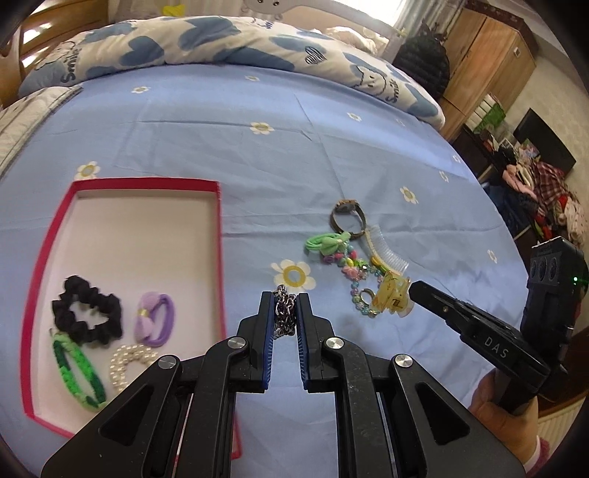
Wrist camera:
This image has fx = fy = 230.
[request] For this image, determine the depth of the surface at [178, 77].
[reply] approximately 0.457 m
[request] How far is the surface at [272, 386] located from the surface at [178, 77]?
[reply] approximately 0.713 m
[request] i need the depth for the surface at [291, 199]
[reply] approximately 0.310 m
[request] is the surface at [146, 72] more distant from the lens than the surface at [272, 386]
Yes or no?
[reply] yes
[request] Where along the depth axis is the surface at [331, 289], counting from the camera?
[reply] approximately 0.247 m
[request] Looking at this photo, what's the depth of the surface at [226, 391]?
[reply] approximately 0.057 m
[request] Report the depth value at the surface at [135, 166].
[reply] approximately 0.264 m
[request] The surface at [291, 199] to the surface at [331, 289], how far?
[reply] approximately 0.135 m
